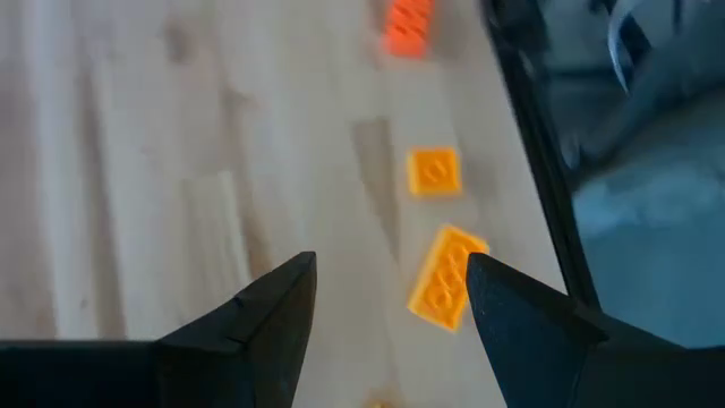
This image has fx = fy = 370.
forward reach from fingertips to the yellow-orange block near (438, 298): 116mm.
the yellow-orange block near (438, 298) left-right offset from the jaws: 40mm right.
